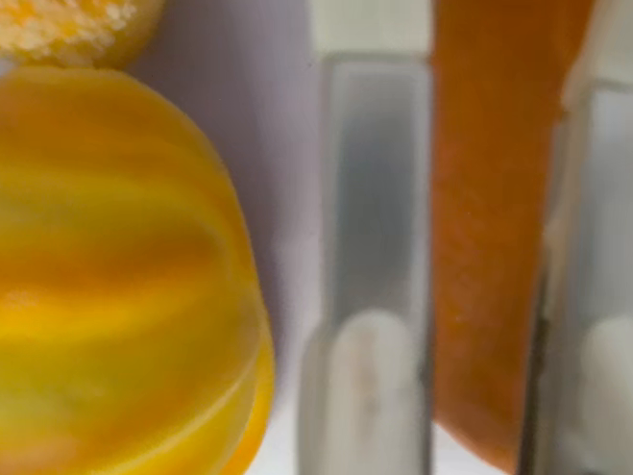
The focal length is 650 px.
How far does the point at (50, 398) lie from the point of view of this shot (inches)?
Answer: The point at (50, 398) sits about 4.4 in away.
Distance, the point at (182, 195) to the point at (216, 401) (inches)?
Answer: Around 1.4 in, point to point.
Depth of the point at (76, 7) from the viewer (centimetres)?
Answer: I'd estimate 12.2 cm.
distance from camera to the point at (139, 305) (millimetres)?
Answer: It's about 116 mm away.
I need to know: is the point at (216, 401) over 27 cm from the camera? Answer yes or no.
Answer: No.
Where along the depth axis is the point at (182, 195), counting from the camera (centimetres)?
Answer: Close to 12.1 cm.
